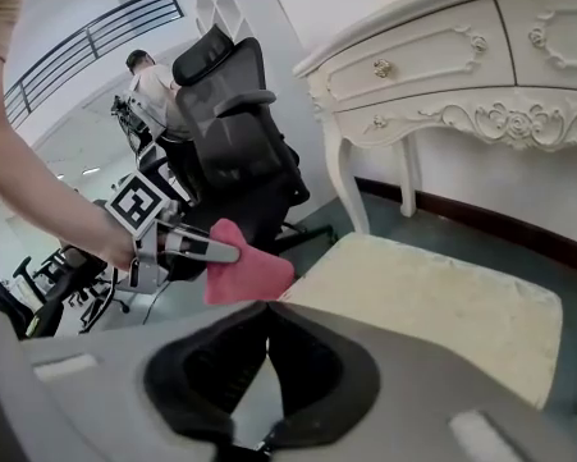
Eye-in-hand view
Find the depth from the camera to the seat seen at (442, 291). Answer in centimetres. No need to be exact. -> 20 centimeters
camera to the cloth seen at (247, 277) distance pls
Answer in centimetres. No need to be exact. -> 29 centimeters
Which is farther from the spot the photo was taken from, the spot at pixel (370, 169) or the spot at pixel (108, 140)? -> the spot at pixel (108, 140)
